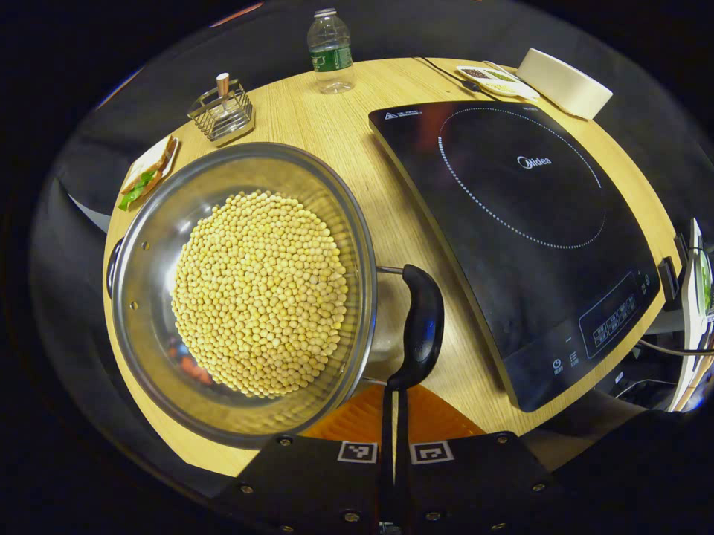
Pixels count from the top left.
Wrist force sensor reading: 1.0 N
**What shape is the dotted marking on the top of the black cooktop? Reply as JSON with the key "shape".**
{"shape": "circle"}

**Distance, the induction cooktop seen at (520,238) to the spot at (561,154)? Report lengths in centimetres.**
13.8 centimetres

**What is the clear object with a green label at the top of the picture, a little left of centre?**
A plastic bottle

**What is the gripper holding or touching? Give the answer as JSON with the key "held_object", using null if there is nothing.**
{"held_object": "black pan handle"}

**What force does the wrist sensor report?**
The wrist sensor reports a force of 1.0 N.

